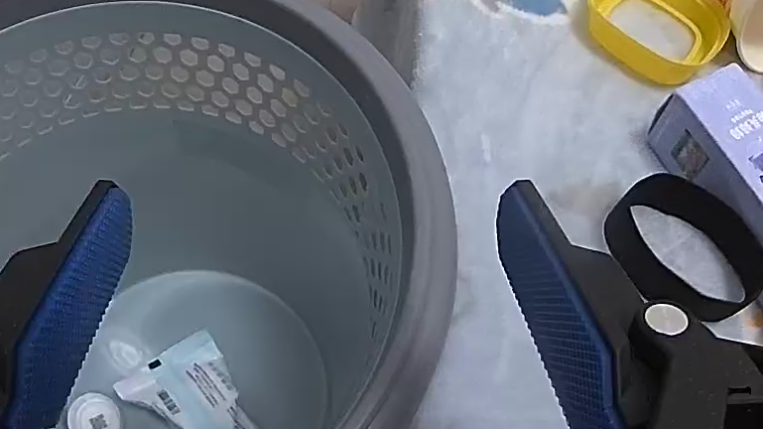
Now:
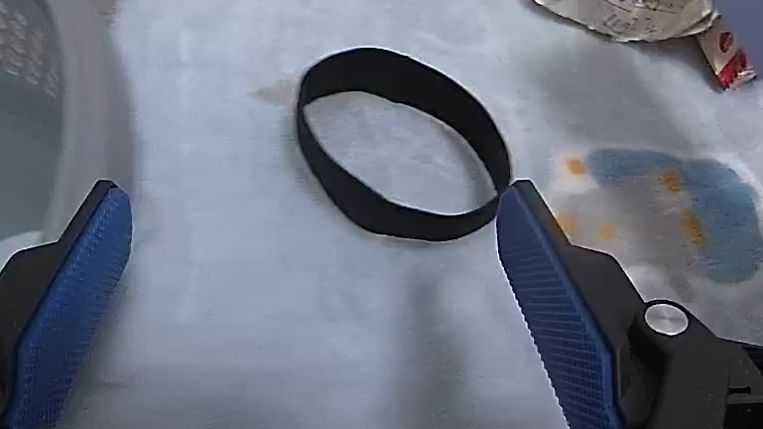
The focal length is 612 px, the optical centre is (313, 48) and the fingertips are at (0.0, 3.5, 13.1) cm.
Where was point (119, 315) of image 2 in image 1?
[443, 374]
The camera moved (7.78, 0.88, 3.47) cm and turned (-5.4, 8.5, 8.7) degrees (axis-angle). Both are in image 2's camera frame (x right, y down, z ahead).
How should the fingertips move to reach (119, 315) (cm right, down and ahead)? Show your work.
In image 1: (443, 374)
Lens distortion: too large to triangulate
Depth by eye ≈ 14.3 cm
Right of the camera ≈ -5.1 cm
Down from the camera ≈ 6.9 cm
From the fingertips = (right, down, depth) − fingertips = (-5.1, 6.9, 14.3) − (0.0, 3.5, 13.1) = (-5.1, 3.4, 1.2) cm
Between the fingers? no
